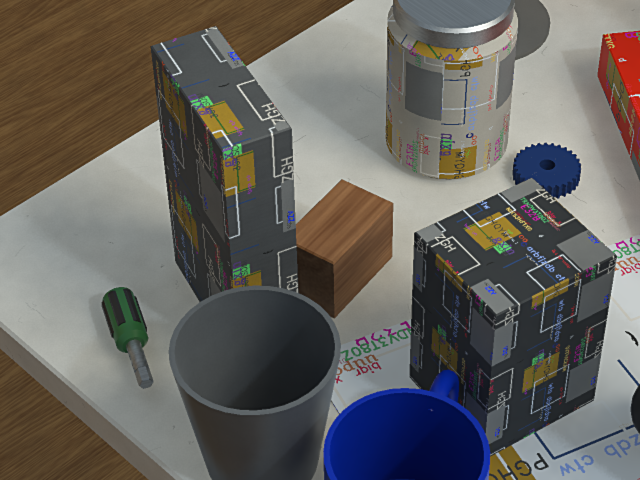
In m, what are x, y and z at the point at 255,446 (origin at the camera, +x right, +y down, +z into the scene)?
(-0.032, 0.104, 0.805)

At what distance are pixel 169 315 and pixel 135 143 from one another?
15.9cm

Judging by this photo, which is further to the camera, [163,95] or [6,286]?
[6,286]

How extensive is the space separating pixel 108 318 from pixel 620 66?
37.7cm

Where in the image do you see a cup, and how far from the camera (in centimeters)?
[257, 371], 87.4 centimeters

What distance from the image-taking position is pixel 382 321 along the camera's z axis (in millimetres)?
947

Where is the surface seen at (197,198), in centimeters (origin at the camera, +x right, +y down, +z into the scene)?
(-6.7, -2.3, 88.2)

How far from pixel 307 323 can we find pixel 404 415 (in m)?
0.071

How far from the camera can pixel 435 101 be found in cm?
98.2

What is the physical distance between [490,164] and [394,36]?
113 millimetres

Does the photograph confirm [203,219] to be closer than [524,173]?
Yes

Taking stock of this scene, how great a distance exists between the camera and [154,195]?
3.371ft

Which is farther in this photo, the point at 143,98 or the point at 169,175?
the point at 143,98

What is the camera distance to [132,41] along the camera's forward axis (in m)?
2.610

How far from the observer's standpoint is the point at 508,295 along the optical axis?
798mm

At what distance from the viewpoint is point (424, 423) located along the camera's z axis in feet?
2.698

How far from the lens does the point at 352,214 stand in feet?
3.093

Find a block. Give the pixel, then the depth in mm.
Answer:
(342,245), 925 mm

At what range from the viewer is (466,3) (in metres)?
0.965
